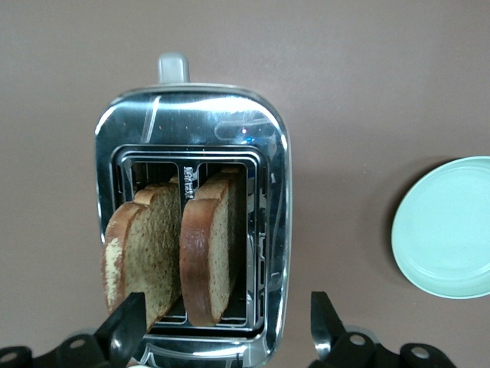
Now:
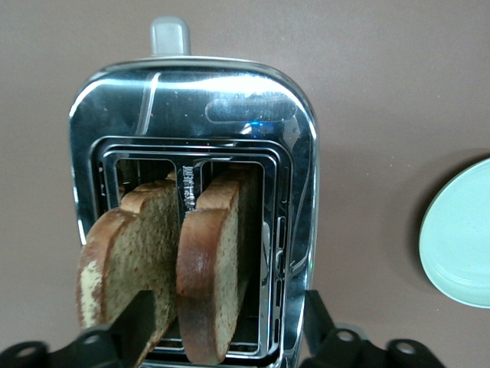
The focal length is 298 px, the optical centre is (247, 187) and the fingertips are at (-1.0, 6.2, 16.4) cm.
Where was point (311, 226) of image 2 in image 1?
[286, 213]
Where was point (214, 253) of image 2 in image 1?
[208, 230]
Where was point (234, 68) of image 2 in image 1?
[223, 92]
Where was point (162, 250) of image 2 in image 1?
[166, 238]
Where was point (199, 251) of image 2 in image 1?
[197, 227]
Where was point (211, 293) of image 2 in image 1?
[206, 261]
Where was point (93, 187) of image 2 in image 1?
[113, 185]
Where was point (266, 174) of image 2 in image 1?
[249, 172]
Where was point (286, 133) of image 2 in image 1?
[263, 139]
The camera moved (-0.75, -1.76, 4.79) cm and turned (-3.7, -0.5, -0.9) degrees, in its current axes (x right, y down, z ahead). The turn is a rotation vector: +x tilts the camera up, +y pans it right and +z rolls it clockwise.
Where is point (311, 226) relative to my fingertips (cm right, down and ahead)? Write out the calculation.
In image 1: (286, 213)
Lens distortion: small
Corrected for the turn = (286, 213) rotated by (3.7, 0.5, 0.9) degrees = (288, 194)
Disparity in y = 194 − 226 = -32 px
Pixels from centre = 194 − 187 = 7 px
Depth = (focal length × move down − pixels from centre × move ahead) / disparity = (298 × (-1.76) − 7 × 4.79) / (-32) = (-524.48 − 33.53) / (-32) = -558.01 / (-32) = 17.4 cm
Right of the camera = (x − centre x) × depth / focal length = (311 − 247) × 17.4 / 298 = 3.7 cm
Down from the camera = (y − centre y) × depth / focal length = (226 − 187) × 17.4 / 298 = 2.3 cm
From the fingertips = (right, down, depth) − fingertips = (3.7, 2.3, 17.4) − (-1.0, 6.2, 16.4) = (4.7, -3.9, 1.0) cm
If I closed now, would that point be between the fingertips? no
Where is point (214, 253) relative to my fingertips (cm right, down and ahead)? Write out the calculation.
In image 1: (208, 230)
Lens distortion: small
Corrected for the turn = (208, 230) rotated by (3.7, 0.5, 0.9) degrees = (210, 210)
Disparity in y = 210 − 253 = -43 px
Pixels from centre = 210 − 187 = 23 px
Depth = (focal length × move down − pixels from centre × move ahead) / disparity = (298 × (-1.76) − 23 × 4.79) / (-43) = (-524.48 − 110.17) / (-43) = -634.65 / (-43) = 14.8 cm
Right of the camera = (x − centre x) × depth / focal length = (214 − 247) × 14.8 / 298 = -1.6 cm
Down from the camera = (y − centre y) × depth / focal length = (253 − 187) × 14.8 / 298 = 3.3 cm
From the fingertips = (right, down, depth) − fingertips = (-1.6, 3.3, 14.8) − (-1.0, 6.2, 16.4) = (-0.6, -2.9, -1.6) cm
If I closed now, would that point be between the fingertips? no
